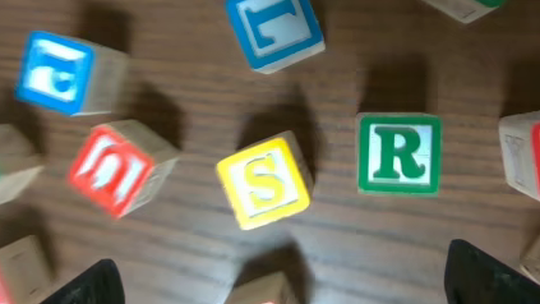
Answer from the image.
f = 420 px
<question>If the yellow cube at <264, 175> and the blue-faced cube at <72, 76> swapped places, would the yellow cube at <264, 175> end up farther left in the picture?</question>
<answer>Yes</answer>
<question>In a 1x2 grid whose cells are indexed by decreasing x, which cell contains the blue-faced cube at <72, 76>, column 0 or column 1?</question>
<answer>Column 1</answer>
